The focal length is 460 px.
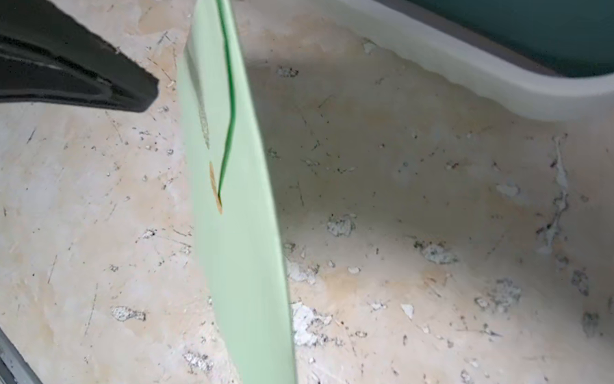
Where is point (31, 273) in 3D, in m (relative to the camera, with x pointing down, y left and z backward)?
(0.057, 0.206, -0.330)

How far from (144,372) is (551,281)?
23.6cm

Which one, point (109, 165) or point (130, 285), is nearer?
point (130, 285)

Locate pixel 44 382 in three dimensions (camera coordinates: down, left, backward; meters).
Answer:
(0.124, 0.184, -0.306)

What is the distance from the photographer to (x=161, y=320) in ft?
0.937

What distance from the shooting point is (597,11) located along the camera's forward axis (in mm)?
210

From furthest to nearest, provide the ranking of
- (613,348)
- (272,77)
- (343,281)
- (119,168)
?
(119,168), (272,77), (343,281), (613,348)

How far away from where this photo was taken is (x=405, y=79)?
265 mm

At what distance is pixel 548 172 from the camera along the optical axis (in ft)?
0.758

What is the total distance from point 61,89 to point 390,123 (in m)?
0.176

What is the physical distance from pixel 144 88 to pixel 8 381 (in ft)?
0.971

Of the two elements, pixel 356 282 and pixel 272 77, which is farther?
pixel 272 77

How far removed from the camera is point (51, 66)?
0.416 feet

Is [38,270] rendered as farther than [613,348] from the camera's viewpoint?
Yes

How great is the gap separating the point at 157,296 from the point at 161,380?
0.161ft

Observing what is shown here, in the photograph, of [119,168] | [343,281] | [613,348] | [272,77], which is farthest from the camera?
[119,168]

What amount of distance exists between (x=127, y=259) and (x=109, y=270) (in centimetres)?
1.6

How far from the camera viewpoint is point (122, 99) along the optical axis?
136 mm

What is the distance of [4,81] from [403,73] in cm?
19.9

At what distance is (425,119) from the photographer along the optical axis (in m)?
0.256

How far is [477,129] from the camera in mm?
247

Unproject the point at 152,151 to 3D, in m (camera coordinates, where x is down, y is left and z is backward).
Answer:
(-0.025, 0.107, -0.315)

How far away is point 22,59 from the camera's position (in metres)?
0.125
